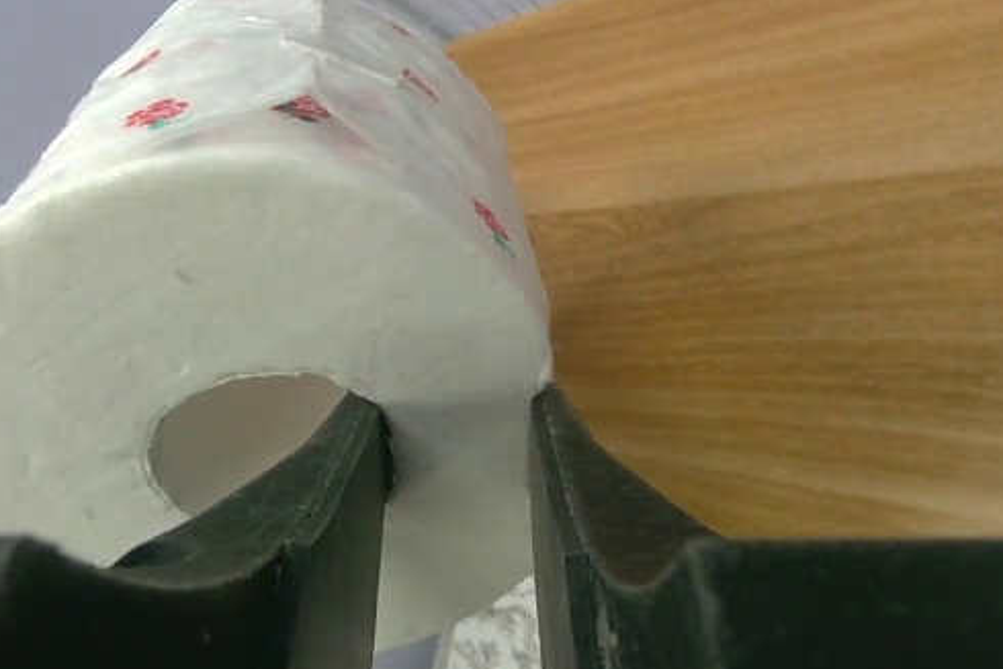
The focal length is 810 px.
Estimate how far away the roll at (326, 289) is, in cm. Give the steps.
Actual span ≈ 7.9 cm
Endpoints: (7, 202), (550, 351)
Apparent span = √((550 - 7)² + (351 - 202)²) = 563 px
Distance = focal length × actual span / apparent span = 810 × 7.9 / 563 = 11.4 cm
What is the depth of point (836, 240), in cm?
19.6
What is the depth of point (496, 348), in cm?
12.5
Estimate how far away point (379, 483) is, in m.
0.111
